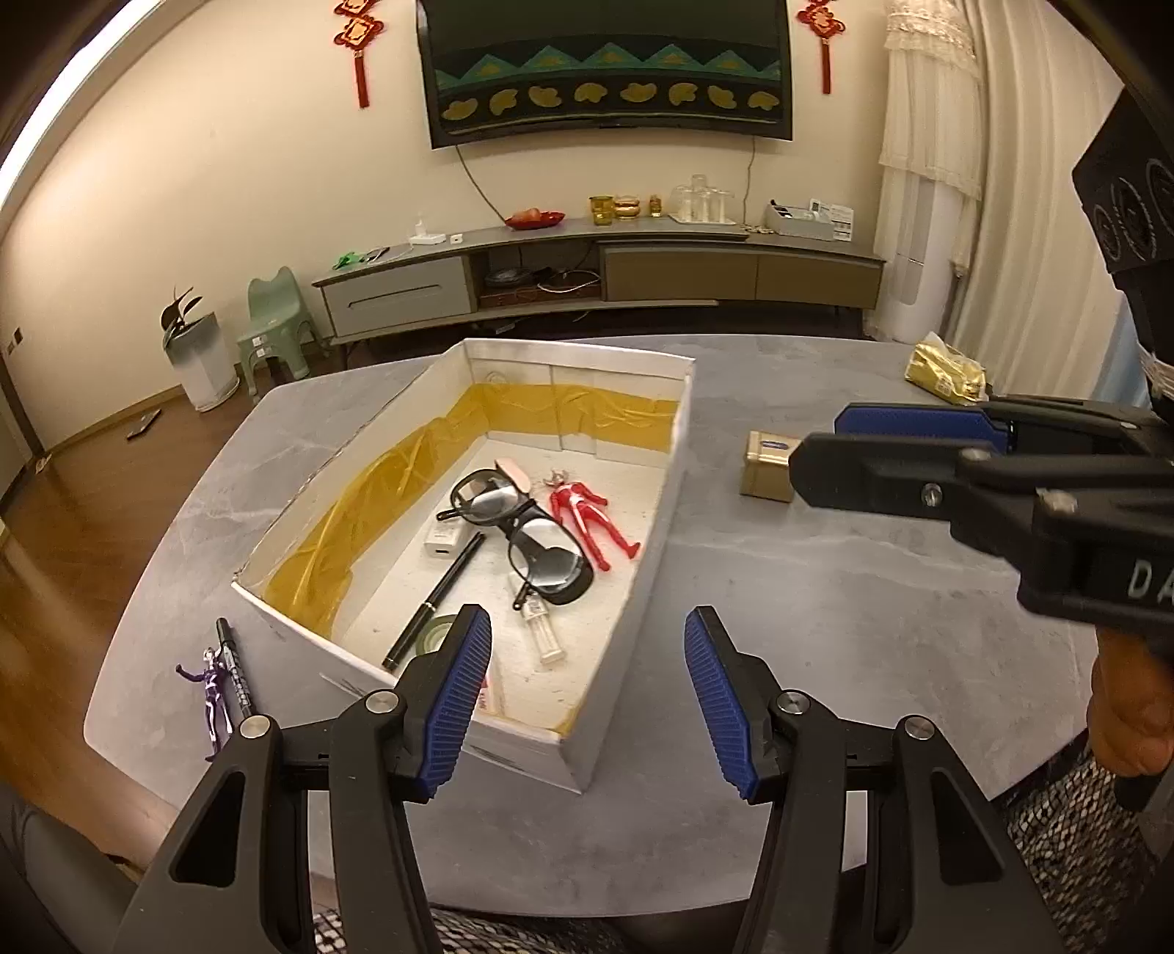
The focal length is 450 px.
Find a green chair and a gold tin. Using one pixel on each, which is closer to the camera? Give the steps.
Green chair: at (275, 323), depth: about 148.7 cm
Gold tin: at (767, 476), depth: about 37.9 cm
Comparison: 37.9 < 148.7
Closer: gold tin
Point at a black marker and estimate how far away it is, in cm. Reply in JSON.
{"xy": [232, 671], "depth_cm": 27.2}
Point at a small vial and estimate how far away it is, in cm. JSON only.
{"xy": [544, 635], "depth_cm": 30.8}
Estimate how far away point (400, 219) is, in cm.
153.8
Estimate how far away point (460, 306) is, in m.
1.549
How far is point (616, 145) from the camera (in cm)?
139.2
